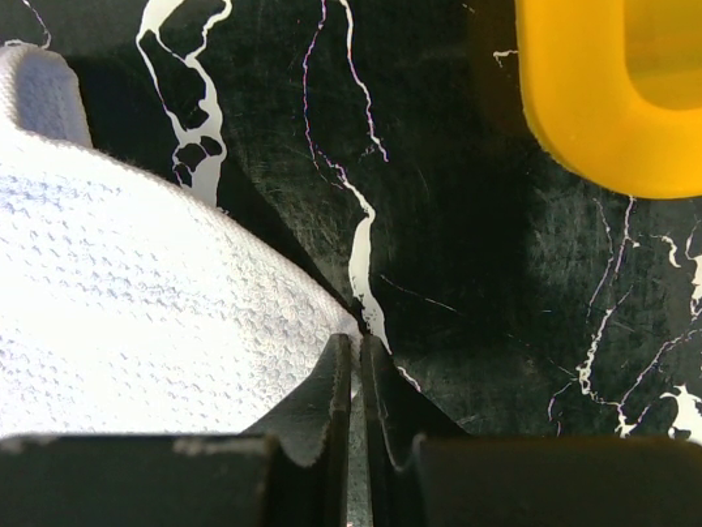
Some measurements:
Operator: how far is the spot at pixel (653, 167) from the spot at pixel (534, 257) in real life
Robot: 6.8 cm
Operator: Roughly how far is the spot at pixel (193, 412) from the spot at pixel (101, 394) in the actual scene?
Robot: 3.2 cm
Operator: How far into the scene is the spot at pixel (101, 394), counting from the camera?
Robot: 16.7 cm
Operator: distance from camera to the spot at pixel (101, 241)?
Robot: 14.6 cm
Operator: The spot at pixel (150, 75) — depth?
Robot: 13.8 cm
